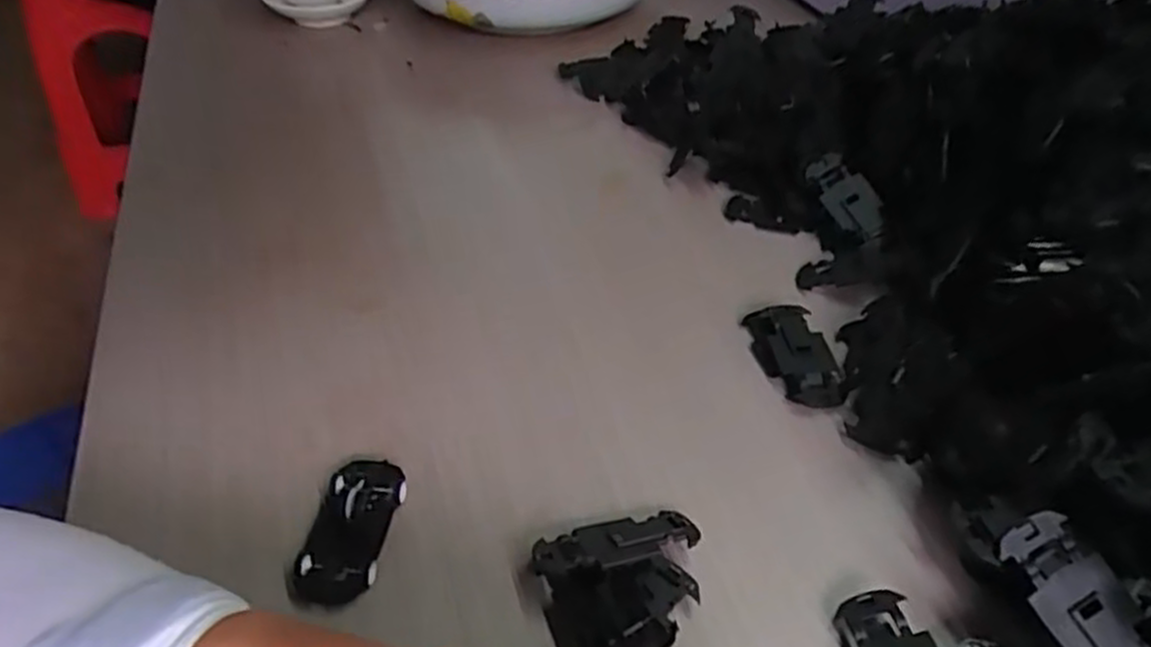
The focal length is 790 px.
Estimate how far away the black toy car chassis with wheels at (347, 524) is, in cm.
32.0
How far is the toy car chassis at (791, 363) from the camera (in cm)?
39.5
